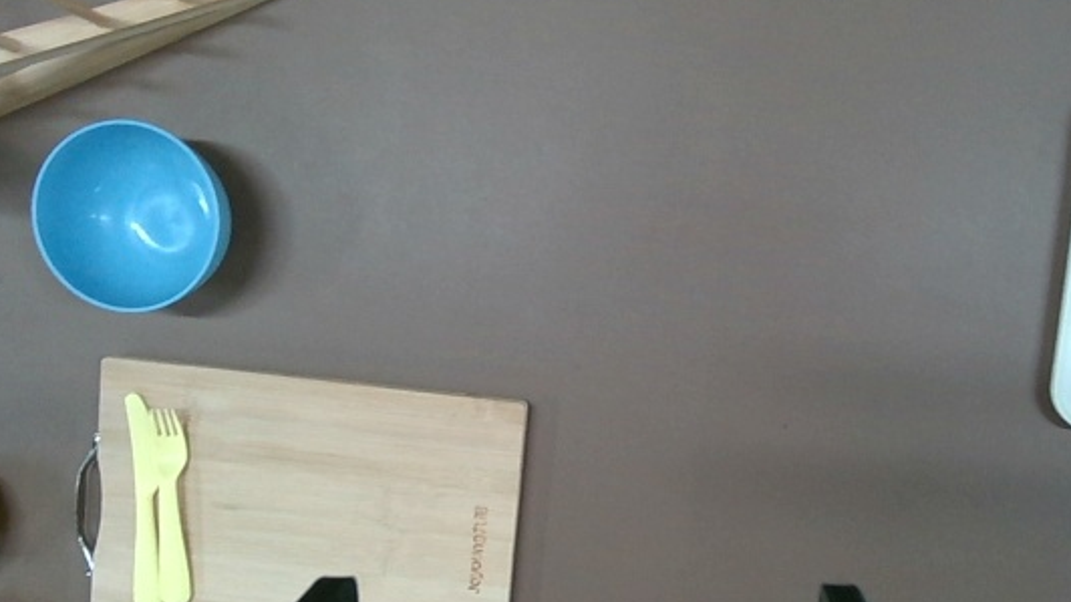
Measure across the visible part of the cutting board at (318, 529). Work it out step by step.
Real size ≈ 32.5 cm
Opposite edges: (100, 506), (513, 550)
Size in the image = √((513 − 100)² + (550 − 506)²) = 415 px
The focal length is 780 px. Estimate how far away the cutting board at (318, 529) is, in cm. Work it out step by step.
Distance from the camera = focal length × real size / size in the image = 780 × 32.5 / 415 = 61.1 cm
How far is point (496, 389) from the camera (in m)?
0.608
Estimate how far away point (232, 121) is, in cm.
59.4
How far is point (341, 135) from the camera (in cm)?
59.4
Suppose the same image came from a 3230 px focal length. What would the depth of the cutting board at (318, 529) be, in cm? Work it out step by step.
Distance from the camera = focal length × real size / size in the image = 3230 × 32.5 / 415 = 253.0 cm
